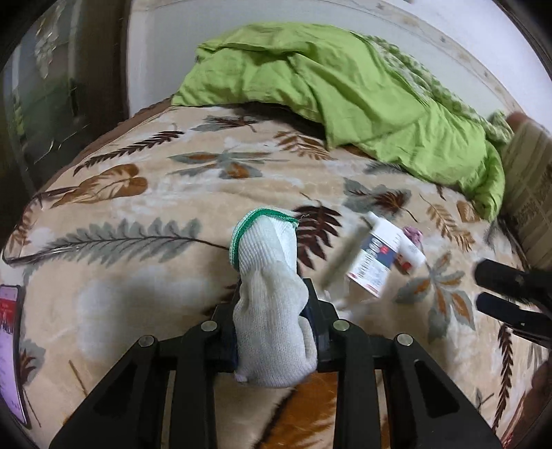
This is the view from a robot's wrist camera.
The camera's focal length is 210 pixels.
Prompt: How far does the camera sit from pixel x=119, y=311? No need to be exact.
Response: The depth is 13 centimeters.

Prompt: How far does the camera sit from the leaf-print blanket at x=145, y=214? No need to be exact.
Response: The depth is 21 centimeters.

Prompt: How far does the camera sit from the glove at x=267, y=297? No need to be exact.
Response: The depth is 8 centimeters.

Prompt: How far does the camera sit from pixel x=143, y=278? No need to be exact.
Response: The depth is 16 centimeters.

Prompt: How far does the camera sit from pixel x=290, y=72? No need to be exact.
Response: The depth is 37 centimeters.

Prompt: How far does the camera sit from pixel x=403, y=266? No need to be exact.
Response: The depth is 22 centimeters.

